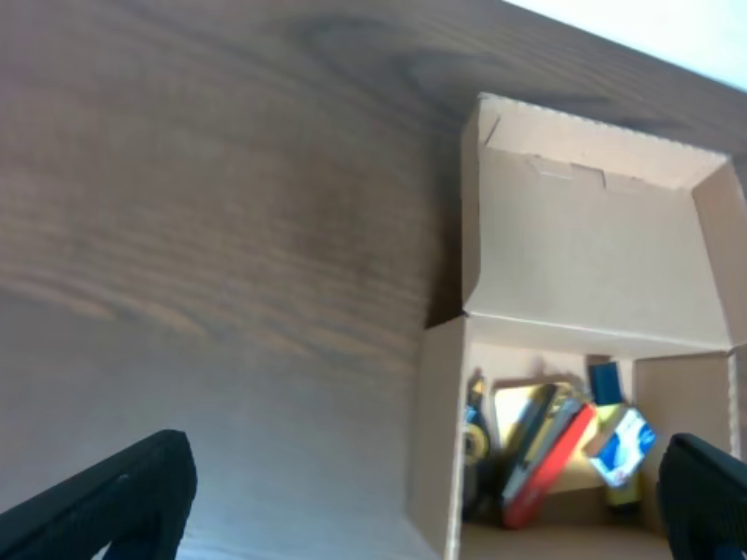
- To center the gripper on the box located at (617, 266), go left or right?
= right
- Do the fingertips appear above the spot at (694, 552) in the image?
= yes
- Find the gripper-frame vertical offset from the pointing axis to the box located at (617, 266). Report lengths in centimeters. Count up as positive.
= -6.9
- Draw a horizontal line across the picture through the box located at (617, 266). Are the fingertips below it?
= yes
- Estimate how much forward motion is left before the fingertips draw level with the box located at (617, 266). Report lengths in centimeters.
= 23.9
